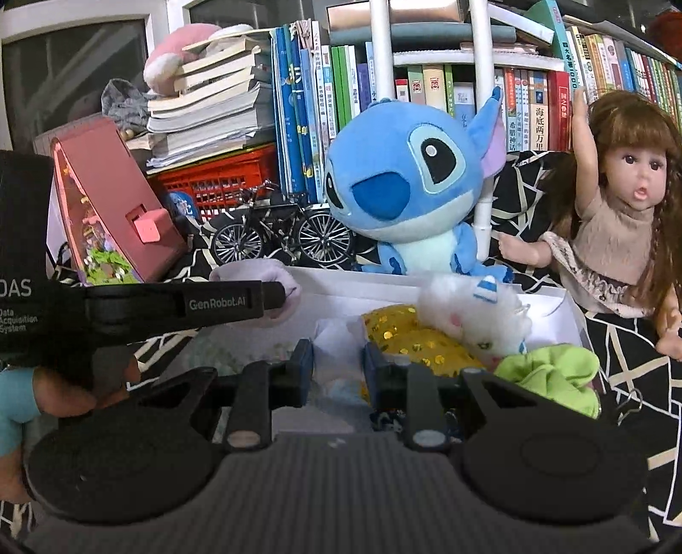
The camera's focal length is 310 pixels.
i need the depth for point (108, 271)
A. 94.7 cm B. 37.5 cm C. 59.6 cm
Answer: B. 37.5 cm
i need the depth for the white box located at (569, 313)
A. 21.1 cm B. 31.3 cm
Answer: A. 21.1 cm
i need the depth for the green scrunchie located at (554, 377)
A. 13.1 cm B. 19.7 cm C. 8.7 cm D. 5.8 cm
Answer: A. 13.1 cm
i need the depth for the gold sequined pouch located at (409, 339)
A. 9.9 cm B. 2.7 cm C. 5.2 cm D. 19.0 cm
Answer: D. 19.0 cm
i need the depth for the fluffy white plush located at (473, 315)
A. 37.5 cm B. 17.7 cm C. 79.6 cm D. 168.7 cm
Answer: B. 17.7 cm
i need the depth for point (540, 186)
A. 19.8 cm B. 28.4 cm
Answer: B. 28.4 cm
